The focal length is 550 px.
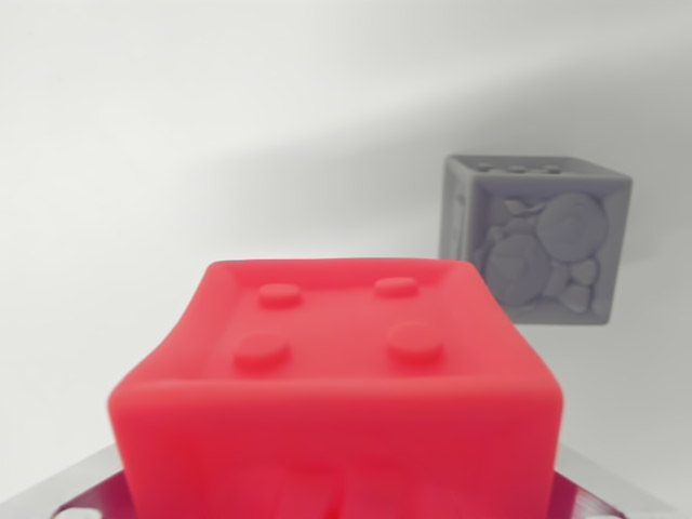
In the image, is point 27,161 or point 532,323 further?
point 27,161

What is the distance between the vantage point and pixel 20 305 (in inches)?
9.93

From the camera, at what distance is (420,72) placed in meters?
0.222

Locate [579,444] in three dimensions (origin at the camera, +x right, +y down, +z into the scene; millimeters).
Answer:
(111, 90, 271)

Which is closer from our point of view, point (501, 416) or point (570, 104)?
point (501, 416)

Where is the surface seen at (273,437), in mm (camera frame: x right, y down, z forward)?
(-10, 22, 69)

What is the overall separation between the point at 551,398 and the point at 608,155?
0.191 m

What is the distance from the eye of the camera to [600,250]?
18.9 cm

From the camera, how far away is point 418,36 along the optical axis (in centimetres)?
21.8

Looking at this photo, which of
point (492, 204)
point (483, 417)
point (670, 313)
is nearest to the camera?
point (483, 417)

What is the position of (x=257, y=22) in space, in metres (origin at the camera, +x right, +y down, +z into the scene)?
(-0.038, -0.094, 0.217)

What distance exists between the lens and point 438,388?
0.223 ft

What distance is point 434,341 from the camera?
74mm

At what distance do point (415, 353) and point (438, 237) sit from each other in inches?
6.82

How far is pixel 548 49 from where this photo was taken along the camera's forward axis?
0.219 metres

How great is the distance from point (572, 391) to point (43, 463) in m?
0.263

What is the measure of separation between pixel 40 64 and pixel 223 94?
74 mm

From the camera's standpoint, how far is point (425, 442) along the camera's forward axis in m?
0.069

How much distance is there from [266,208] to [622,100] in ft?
0.504

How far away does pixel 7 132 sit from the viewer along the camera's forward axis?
23.0 cm

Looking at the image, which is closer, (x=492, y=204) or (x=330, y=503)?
(x=330, y=503)

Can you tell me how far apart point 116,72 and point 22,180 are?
6.3 centimetres

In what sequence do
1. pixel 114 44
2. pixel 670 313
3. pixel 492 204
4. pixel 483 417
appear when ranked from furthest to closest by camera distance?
pixel 670 313 → pixel 114 44 → pixel 492 204 → pixel 483 417
